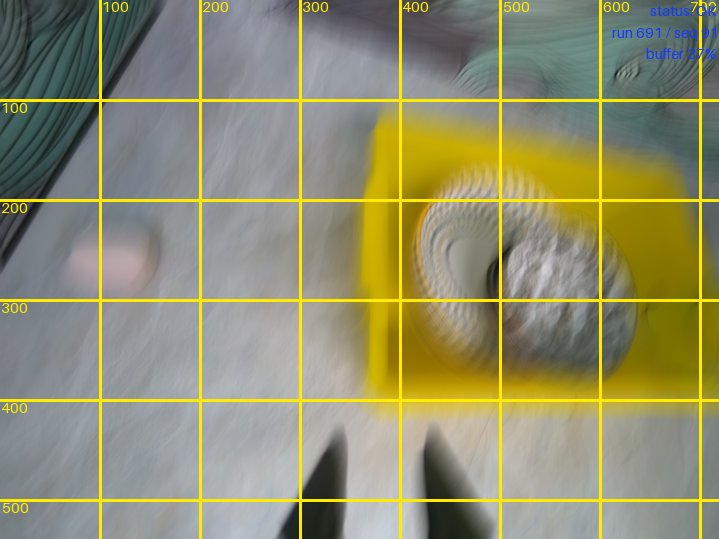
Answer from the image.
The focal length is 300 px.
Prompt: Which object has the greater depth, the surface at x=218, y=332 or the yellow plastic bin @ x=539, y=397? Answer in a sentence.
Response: The surface at x=218, y=332 lies farther out.

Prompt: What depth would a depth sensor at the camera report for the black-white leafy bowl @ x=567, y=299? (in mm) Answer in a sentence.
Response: I'd estimate 268 mm.

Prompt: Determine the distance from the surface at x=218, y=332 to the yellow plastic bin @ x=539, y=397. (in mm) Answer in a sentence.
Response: The distance is about 289 mm.

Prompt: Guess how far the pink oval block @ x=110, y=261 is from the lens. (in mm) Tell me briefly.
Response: Maybe 283 mm.

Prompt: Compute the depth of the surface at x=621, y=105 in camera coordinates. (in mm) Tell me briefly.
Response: Approximately 480 mm.

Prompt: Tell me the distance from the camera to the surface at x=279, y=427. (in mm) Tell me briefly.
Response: Around 282 mm.

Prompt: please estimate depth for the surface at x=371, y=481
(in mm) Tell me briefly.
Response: About 278 mm from the camera.

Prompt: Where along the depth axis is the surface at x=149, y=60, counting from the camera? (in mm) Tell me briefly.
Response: About 386 mm from the camera.

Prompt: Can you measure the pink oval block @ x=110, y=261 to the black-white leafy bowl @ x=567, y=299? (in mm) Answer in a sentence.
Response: The distance is about 413 mm.

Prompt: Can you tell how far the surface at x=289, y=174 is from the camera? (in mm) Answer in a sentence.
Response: The depth is 367 mm.

